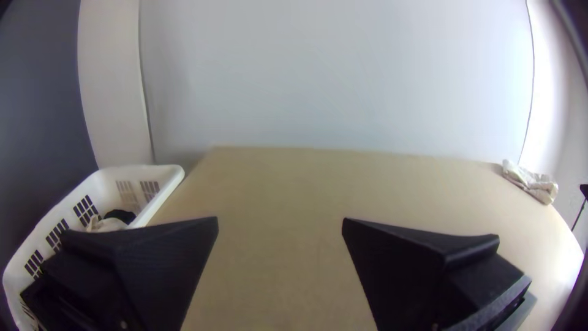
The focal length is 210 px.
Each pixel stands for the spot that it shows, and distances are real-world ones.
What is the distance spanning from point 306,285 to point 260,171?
0.295 metres

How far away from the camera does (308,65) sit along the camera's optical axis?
0.566 metres

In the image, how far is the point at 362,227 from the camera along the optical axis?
0.282 feet

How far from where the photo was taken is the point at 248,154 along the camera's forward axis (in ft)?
1.834

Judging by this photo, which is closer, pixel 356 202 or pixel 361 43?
pixel 356 202

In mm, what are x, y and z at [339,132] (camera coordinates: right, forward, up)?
(193, 657, 119)

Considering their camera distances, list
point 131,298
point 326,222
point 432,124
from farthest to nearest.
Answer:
point 432,124 > point 326,222 > point 131,298

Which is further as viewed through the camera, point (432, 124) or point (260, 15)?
point (432, 124)

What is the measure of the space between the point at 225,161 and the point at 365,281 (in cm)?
48.1

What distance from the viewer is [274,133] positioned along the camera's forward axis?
2.233 feet

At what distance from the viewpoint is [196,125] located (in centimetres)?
69.8

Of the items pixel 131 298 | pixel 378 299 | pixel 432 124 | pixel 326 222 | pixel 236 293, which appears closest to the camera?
pixel 131 298

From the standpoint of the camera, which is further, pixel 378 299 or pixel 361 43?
pixel 361 43

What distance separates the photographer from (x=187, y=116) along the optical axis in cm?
68.7

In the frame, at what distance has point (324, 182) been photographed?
0.426 m

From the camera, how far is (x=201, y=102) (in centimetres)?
65.3

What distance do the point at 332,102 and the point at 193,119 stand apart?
1.559ft

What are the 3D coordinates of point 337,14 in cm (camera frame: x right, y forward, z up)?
(16.9, 47.7, 45.2)

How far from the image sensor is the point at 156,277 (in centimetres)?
5.4

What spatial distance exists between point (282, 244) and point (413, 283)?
0.804 feet

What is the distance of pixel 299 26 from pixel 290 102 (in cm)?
23.8

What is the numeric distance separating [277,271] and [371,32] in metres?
0.654

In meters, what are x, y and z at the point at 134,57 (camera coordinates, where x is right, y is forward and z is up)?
(-0.559, 0.590, 0.432)
